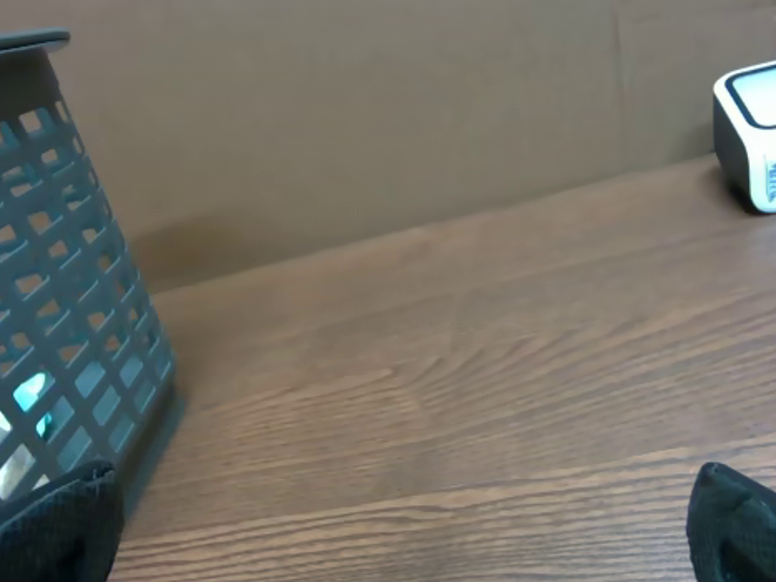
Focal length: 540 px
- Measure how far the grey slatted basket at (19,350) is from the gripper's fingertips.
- 27.2 centimetres
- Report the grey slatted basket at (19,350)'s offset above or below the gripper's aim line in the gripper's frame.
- 7.5 centimetres down
